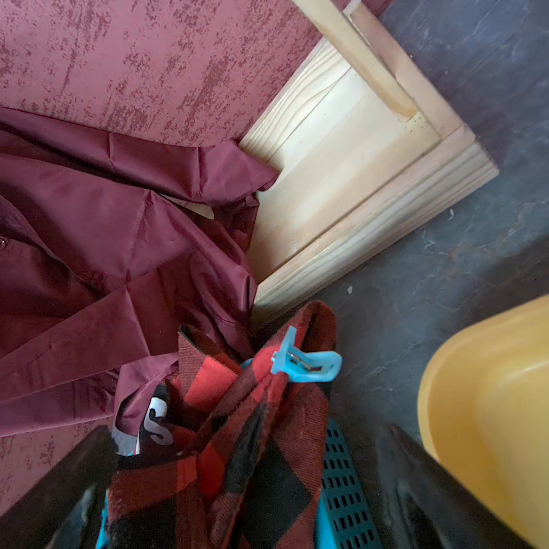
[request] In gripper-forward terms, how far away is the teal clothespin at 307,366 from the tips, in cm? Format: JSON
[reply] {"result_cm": 7}
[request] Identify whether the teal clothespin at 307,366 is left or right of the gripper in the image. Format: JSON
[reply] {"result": "right"}
